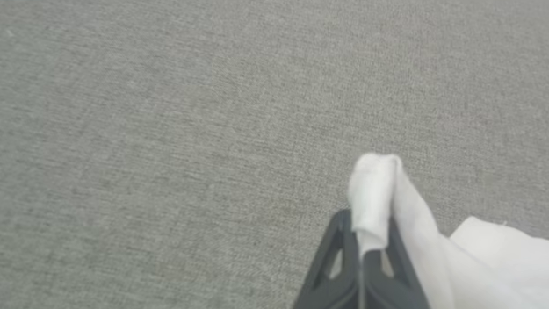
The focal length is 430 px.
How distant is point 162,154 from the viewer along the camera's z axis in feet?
0.607

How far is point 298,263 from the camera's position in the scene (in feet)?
0.502

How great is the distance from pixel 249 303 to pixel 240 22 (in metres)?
0.164

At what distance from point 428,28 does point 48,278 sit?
0.237 meters

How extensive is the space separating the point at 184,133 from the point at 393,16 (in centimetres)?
16.1

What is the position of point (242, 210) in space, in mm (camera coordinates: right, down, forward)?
(-12, 21, 168)

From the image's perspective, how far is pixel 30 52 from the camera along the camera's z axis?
0.742 ft

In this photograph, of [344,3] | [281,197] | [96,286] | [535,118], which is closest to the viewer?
[96,286]

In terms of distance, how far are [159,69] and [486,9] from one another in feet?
0.749

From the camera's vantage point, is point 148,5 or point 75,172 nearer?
point 75,172

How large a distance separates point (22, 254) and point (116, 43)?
0.378 feet

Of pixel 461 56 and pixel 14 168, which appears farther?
pixel 461 56

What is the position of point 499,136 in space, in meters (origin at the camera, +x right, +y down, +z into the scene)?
(0.111, -0.010, 0.199)

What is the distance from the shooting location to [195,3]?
0.870 ft

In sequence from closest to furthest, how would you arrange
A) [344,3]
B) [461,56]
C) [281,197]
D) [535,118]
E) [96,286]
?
[96,286] → [281,197] → [535,118] → [461,56] → [344,3]

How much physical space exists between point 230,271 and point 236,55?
0.392ft

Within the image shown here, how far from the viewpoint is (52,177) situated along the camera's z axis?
17.7 centimetres

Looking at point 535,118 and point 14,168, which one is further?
point 535,118

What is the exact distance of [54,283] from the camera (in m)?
0.151

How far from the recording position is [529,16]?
0.976 ft

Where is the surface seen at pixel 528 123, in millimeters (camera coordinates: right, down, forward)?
(133, -18, 207)

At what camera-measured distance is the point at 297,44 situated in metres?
0.242

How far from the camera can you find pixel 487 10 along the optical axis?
0.294 metres
